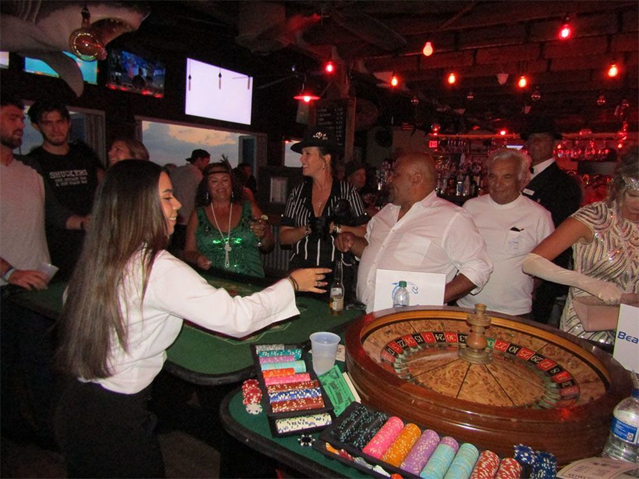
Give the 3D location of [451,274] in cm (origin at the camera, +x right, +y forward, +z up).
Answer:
(69, 219, -19)

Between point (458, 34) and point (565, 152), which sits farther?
point (565, 152)

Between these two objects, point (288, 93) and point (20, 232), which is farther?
point (288, 93)

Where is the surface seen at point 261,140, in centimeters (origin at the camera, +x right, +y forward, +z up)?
(-131, 945, 226)

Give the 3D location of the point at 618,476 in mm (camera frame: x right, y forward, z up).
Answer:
(607, 844, -482)

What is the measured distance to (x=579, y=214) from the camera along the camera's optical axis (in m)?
1.81

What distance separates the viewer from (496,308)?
2.46 meters

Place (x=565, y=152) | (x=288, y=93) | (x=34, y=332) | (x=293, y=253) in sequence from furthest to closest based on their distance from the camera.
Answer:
(x=288, y=93), (x=565, y=152), (x=293, y=253), (x=34, y=332)

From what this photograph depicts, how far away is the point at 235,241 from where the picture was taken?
293 cm

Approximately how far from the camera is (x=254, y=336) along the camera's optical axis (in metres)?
1.74

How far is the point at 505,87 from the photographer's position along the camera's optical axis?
7.59 metres

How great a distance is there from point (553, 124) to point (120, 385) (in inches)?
137

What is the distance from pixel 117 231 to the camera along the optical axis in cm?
133

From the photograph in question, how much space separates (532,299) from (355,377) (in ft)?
7.50

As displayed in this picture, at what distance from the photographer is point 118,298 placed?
1321 mm

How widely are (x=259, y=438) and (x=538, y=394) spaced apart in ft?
2.54

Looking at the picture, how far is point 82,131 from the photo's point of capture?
6215 millimetres

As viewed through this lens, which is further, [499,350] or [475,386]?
[499,350]

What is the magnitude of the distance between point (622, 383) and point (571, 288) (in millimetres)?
945

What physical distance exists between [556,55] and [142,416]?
5.97m

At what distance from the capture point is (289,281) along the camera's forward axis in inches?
61.8

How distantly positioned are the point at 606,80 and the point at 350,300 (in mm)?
6627

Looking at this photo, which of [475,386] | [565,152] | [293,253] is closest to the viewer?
[475,386]
